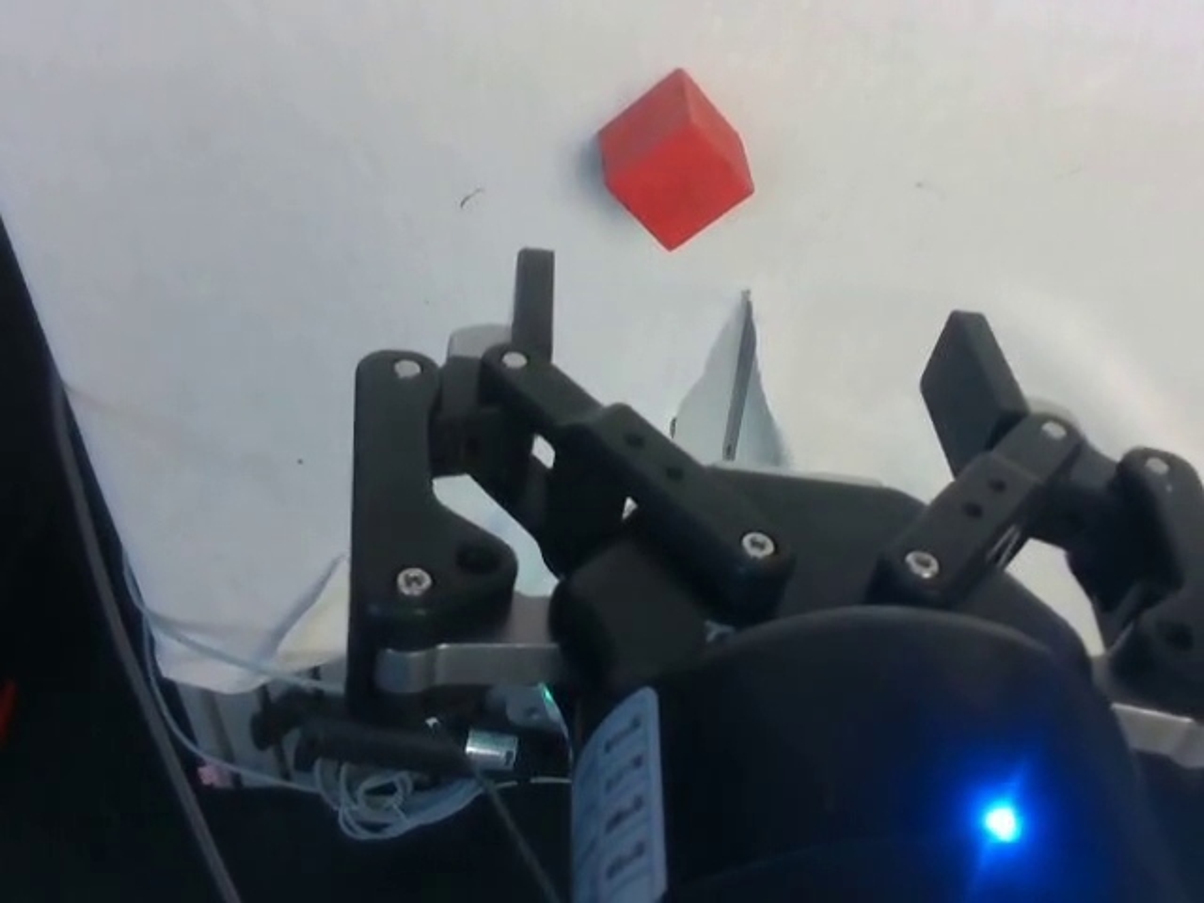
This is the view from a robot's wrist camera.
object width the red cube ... 2.5 in
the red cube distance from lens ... 19.8 in
